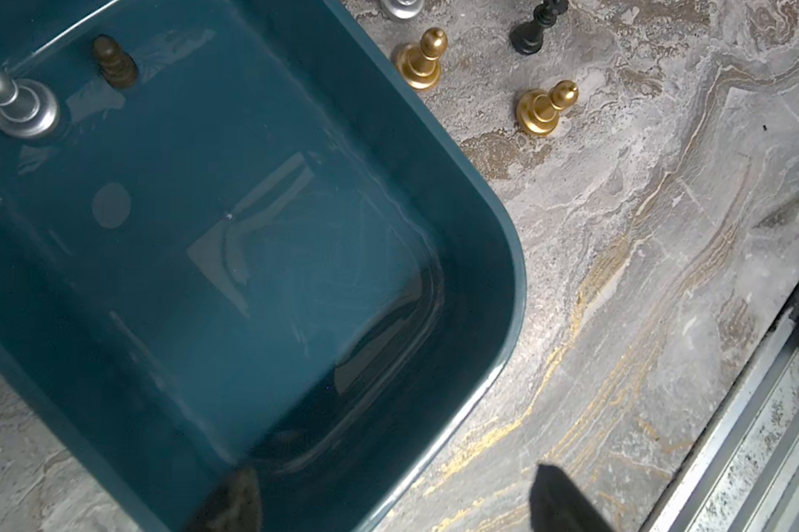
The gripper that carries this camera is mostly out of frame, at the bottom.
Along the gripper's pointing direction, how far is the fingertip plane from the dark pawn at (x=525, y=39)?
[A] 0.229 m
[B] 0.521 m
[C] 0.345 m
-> [A]
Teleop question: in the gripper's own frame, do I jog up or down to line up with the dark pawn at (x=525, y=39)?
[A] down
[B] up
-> [B]
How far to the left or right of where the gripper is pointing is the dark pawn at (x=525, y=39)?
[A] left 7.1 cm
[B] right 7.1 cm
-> [B]
